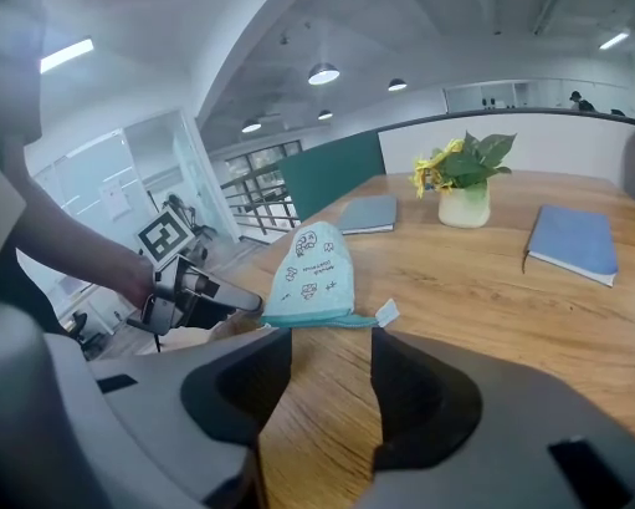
Prompt: Which of the pouch at (x=310, y=270) and point (x=174, y=127) is the camera farther from?
Response: point (x=174, y=127)

Prompt: Need depth of point (x=490, y=172) from the camera. Report lengths in inches.
Response: 8.1

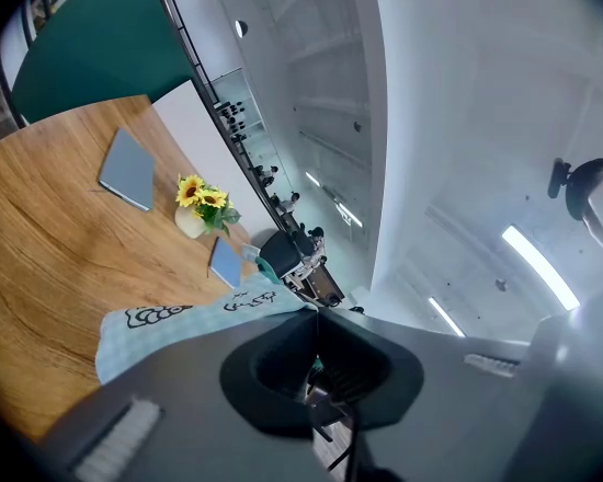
Prompt: Which of point (x=320, y=116) and point (x=183, y=214) is the camera farther from?
Response: point (x=320, y=116)

Prompt: Need depth of point (x=192, y=98) from the camera. Report lengths in inches.
Response: 19.4

